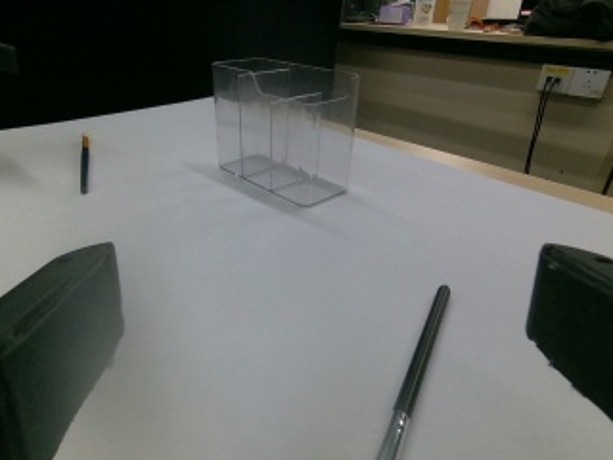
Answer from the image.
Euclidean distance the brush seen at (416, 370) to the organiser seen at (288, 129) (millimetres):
204
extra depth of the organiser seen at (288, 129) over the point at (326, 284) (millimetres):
71
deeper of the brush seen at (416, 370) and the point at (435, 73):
point at (435, 73)
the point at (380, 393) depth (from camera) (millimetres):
183
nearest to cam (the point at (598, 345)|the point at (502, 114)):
point at (598, 345)
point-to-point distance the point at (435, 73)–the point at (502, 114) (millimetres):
261
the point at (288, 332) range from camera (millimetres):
214
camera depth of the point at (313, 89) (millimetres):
367
